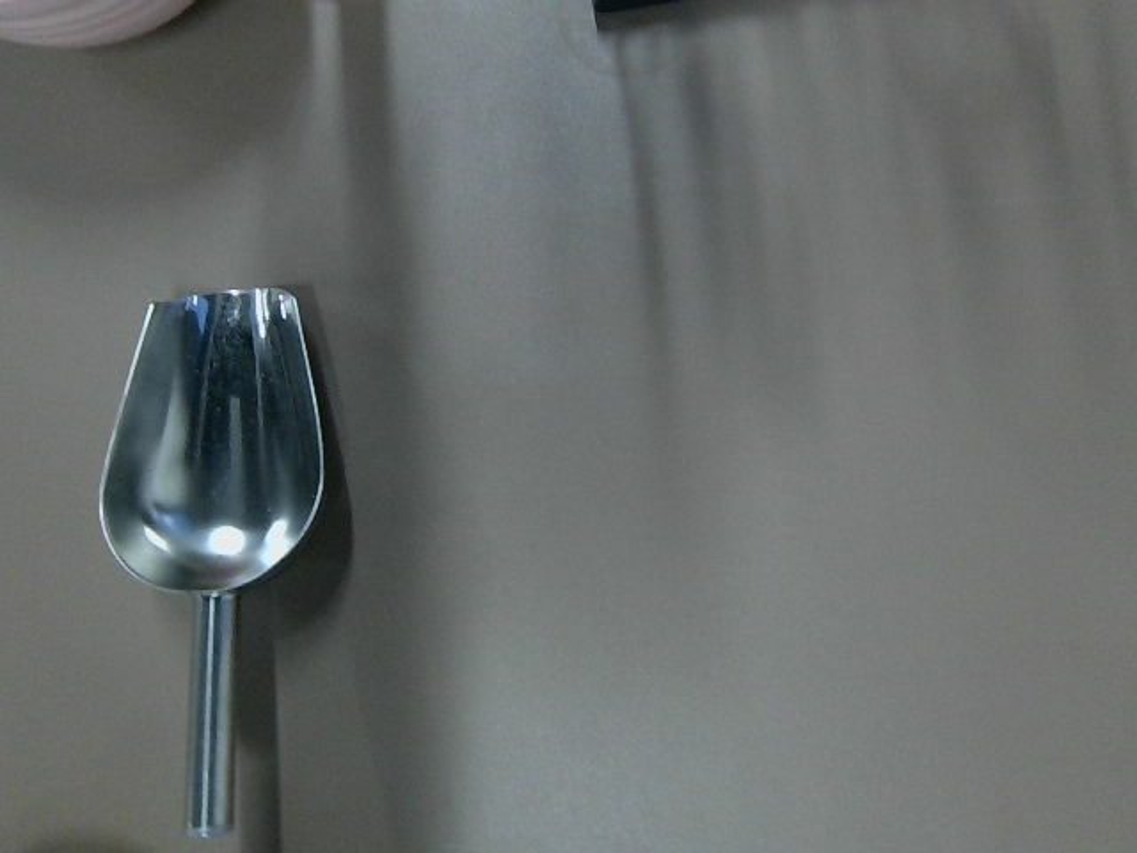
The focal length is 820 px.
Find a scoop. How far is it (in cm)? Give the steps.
Position in the image: (210, 489)
Opposite edges: (104, 526), (270, 571)
Span in the image = sqrt((270 - 104)^2 + (571 - 526)^2) = 172 px
Actual span ≈ 7.3 cm
Distance = focal length * actual span / span in the image = 820 * 7.3 / 172 = 34.8 cm
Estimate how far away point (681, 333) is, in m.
0.40
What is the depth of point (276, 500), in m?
0.37
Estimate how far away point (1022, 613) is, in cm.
38.4
